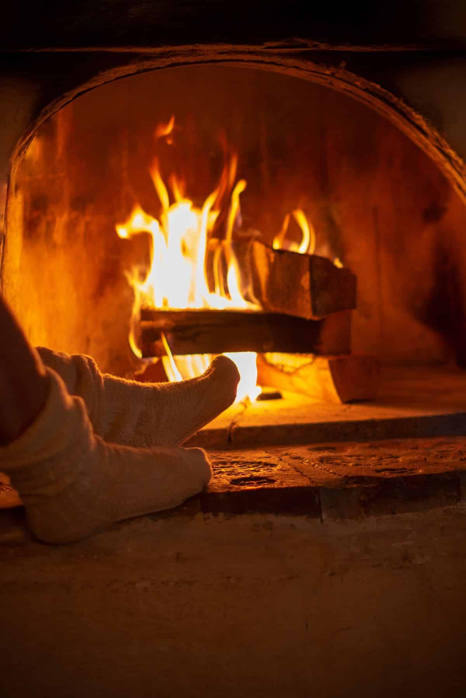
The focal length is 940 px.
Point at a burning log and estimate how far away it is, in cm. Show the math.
Location: (241, 333)
Opposite edges: (140, 331), (350, 333)
Apparent span = √((350 - 140)² + (333 - 331)²) = 210 px
Real span ≈ 31.0 cm
Depth = focal length × real span / apparent span = 940 × 31.0 / 210 = 138.8 cm
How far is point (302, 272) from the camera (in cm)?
138.4
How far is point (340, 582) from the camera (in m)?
0.968
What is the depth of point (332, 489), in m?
0.982
